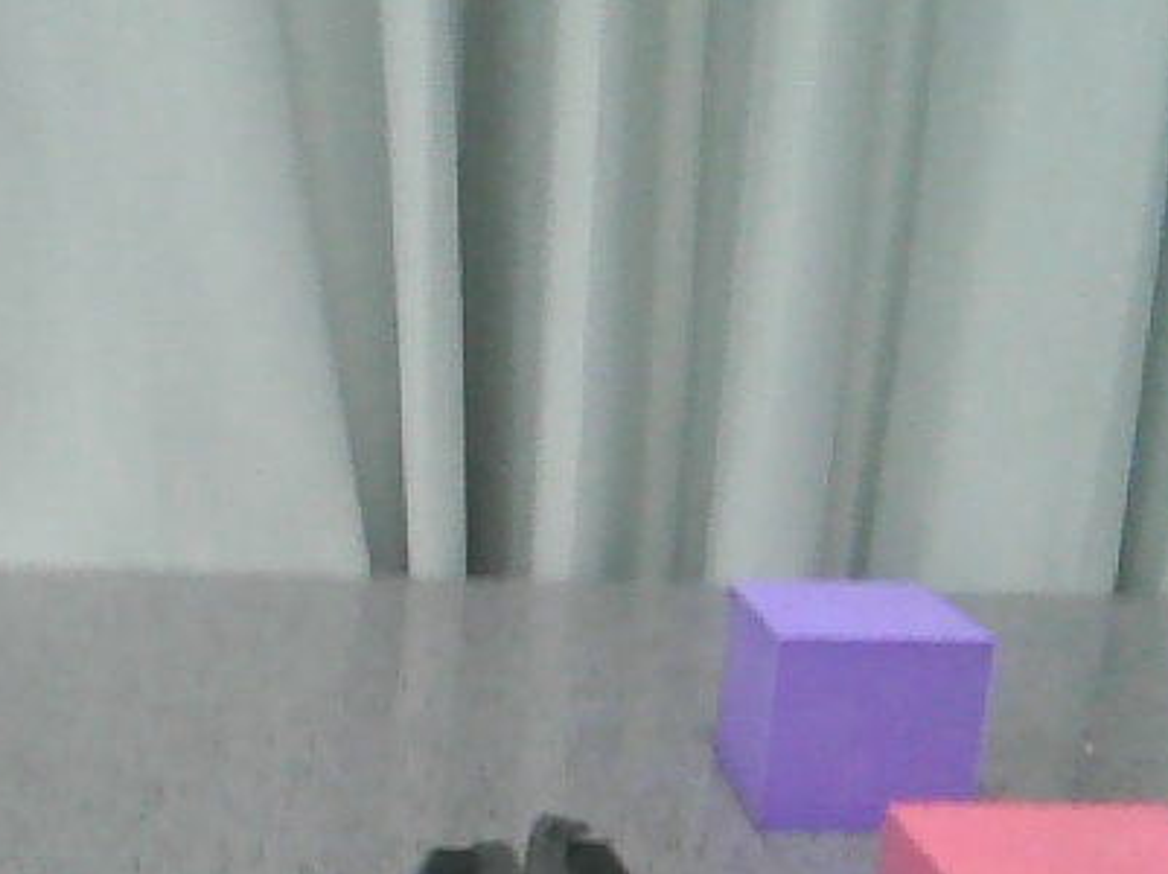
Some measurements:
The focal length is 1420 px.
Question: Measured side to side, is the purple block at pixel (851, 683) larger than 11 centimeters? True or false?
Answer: False

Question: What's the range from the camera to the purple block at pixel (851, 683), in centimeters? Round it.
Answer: 39

